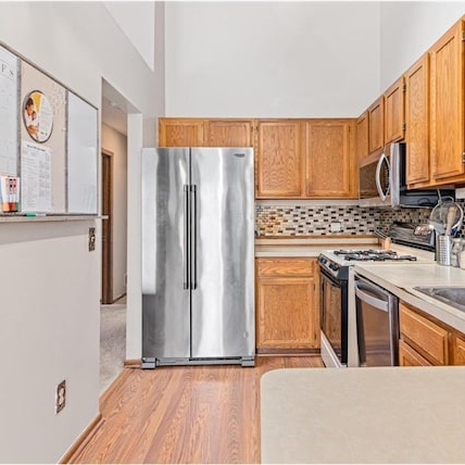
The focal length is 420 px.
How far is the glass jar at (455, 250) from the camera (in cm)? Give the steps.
Endpoints: (456, 237), (455, 267)
Physical size ≈ 17.8 cm
Size in pixels = √((456 - 455)² + (267 - 237)²) = 30 px
Depth = focal length · physical size / size in pixels = 420 · 17.8 / 30 = 249.2 cm
